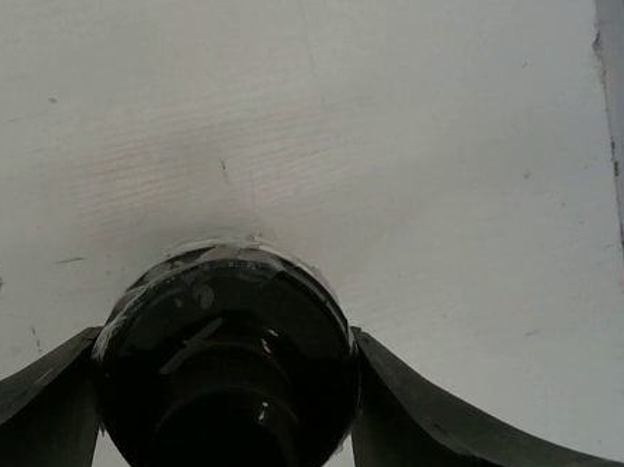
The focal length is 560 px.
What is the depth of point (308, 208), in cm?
24.1
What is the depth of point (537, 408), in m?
0.267
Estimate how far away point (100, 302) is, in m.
0.241
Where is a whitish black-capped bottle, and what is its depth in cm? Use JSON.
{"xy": [223, 384], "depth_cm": 10.0}
